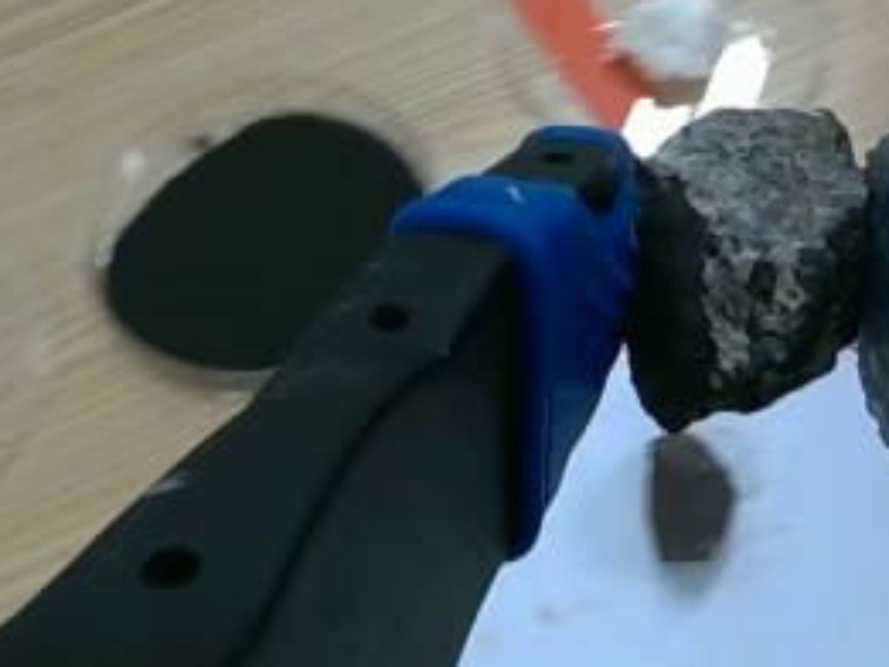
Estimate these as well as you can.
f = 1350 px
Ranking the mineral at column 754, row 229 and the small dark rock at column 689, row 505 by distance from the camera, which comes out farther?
The small dark rock.
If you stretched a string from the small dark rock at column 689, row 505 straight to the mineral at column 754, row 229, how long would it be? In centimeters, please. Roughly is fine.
About 16 cm.
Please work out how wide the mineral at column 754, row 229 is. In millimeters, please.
About 24 mm.
